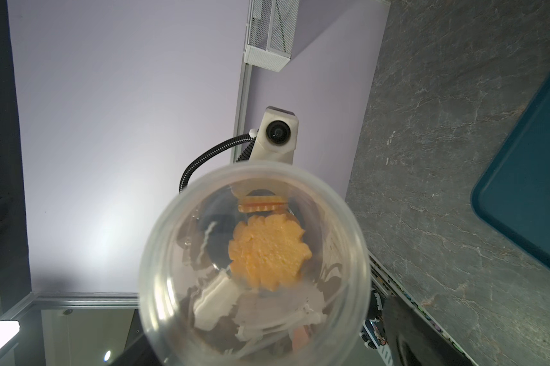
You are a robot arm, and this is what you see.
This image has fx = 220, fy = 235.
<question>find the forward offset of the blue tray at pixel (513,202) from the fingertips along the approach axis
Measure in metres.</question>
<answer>0.193 m</answer>
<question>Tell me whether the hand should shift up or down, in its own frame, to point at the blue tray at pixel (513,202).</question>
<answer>down</answer>
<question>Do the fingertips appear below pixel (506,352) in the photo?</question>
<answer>no</answer>
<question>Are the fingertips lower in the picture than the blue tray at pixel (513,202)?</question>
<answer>yes</answer>
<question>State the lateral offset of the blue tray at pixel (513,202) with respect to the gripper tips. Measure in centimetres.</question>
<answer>30.2 cm right</answer>
